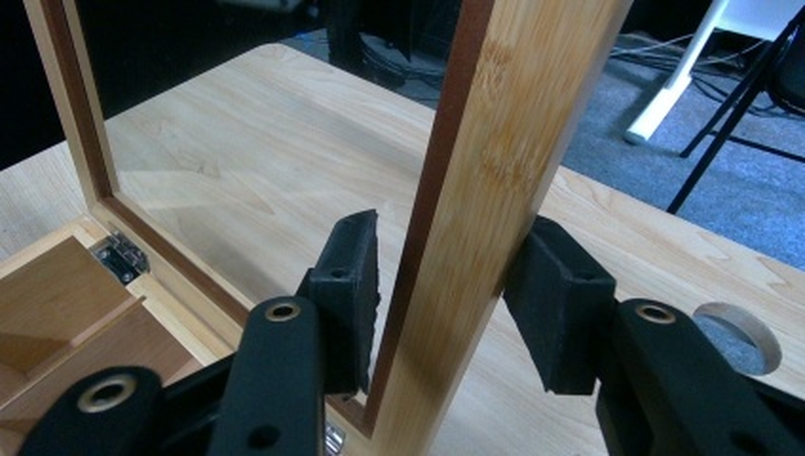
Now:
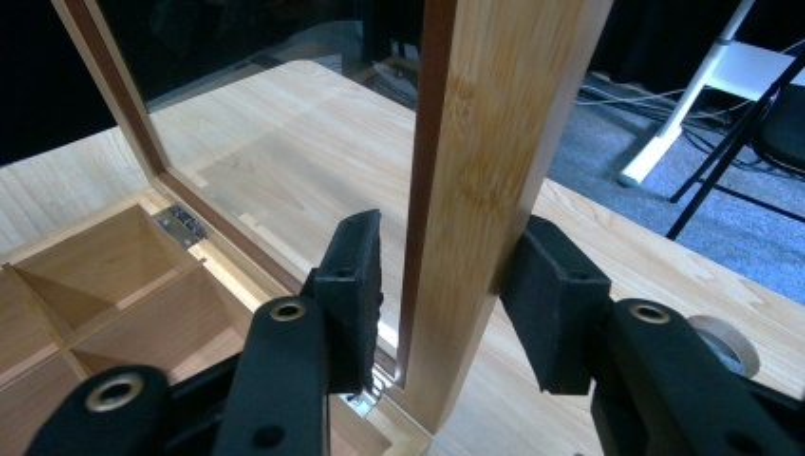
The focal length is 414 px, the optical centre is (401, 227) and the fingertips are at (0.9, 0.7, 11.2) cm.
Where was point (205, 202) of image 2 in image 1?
[152, 227]
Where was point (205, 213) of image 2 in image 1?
[152, 240]
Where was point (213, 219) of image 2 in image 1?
[161, 247]
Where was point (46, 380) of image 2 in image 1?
out of view
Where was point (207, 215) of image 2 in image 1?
[154, 242]
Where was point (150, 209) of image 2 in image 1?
[86, 241]
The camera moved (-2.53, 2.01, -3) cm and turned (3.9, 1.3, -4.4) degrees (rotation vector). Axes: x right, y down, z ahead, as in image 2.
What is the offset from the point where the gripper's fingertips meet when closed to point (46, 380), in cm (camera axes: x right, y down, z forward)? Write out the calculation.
Match in image 1: out of view, so can't triangulate
Depth ≈ 18.4 cm
Right of the camera ≈ -16.0 cm
Down from the camera ≈ 6.9 cm
From the fingertips = (right, down, depth) − fingertips = (-16.0, 6.9, 18.4) − (0.9, 0.7, 11.2) = (-16.9, 6.2, 7.2) cm
Between the fingers? no
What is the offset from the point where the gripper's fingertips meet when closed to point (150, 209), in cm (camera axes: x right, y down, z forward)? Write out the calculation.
Match in image 1: (86, 241)
Lens distortion: small
Corrected for the turn = (86, 241) rotated by (-3.9, -1.3, 4.4) degrees = (69, 245)
Shift in x = 69 − 150 = -81 px
Pixels from centre = 69 − 401 = -332 px
Depth = (focal length × move right − pixels from centre × move ahead) / shift = (414 × (-2.53) − (-332) × (-3)) / (-81) = (-1047.42 − 996) / (-81) = -2043.42 / (-81) = 25.2 cm
Right of the camera ≈ -15.4 cm
Down from the camera ≈ -1.1 cm
From the fingertips = (right, down, depth) − fingertips = (-15.4, -1.1, 25.2) − (0.9, 0.7, 11.2) = (-16.3, -1.8, 14.0) cm
Between the fingers? no
